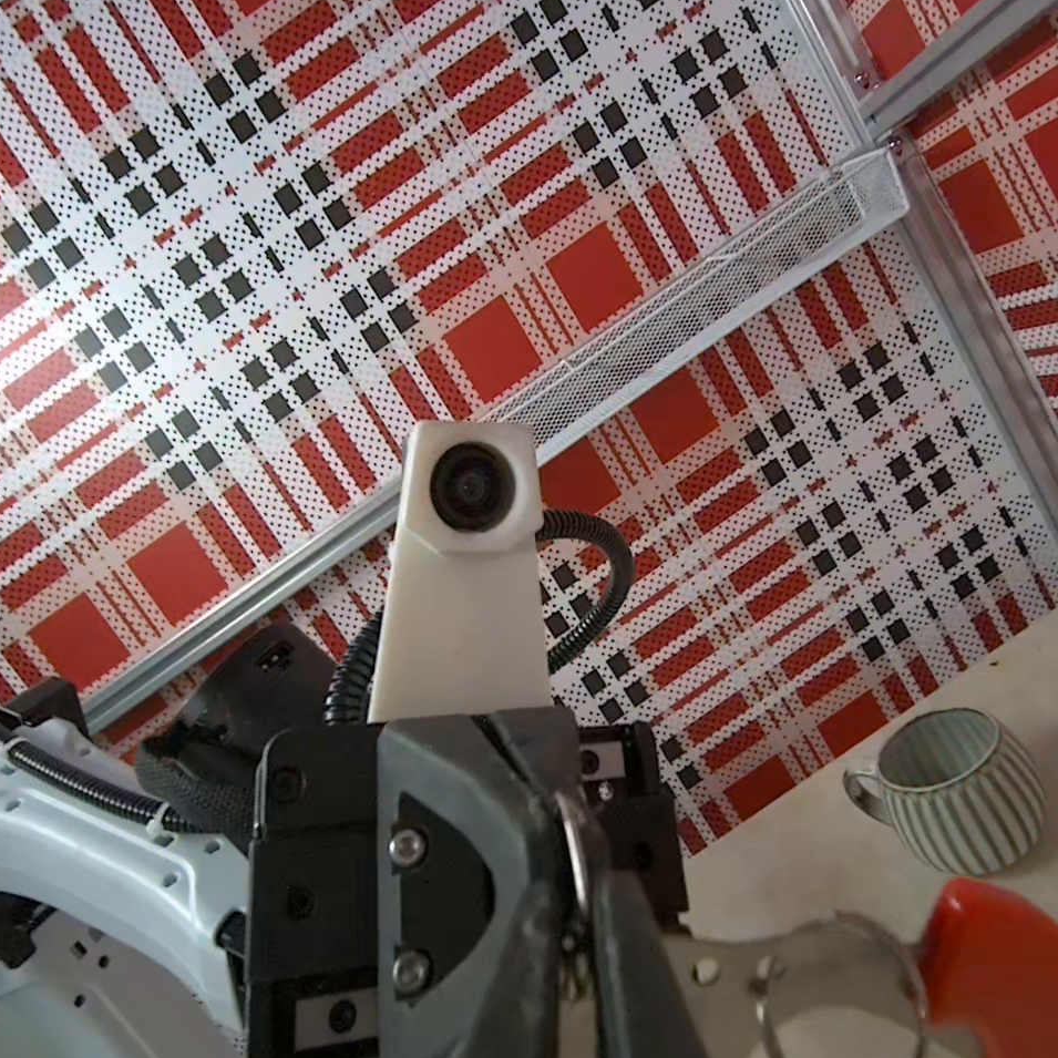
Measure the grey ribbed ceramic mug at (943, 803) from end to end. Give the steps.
True span ~ 9.7 cm
Edge pixels: (905, 842), (1012, 736)
Apparent span = sqrt((1012 - 905)**2 + (842 - 736)**2) = 151 px
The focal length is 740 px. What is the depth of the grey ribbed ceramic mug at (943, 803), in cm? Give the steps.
Depth = focal length * true span / apparent span = 740 * 9.7 / 151 = 47.5 cm
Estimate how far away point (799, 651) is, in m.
0.761
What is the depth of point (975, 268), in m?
0.696
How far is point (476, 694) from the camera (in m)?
0.196
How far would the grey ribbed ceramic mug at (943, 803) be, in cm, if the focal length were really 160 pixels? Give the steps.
Depth = focal length * true span / apparent span = 160 * 9.7 / 151 = 10.3 cm
